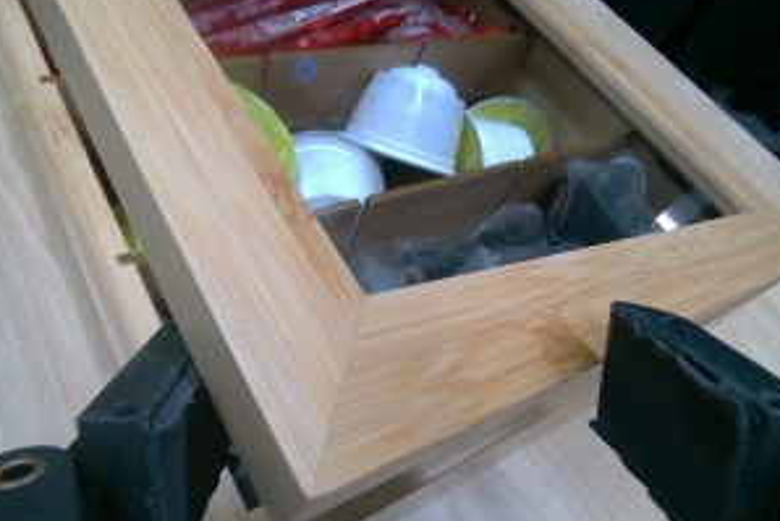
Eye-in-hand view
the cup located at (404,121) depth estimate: 210 millimeters.
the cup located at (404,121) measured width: 39 millimeters.
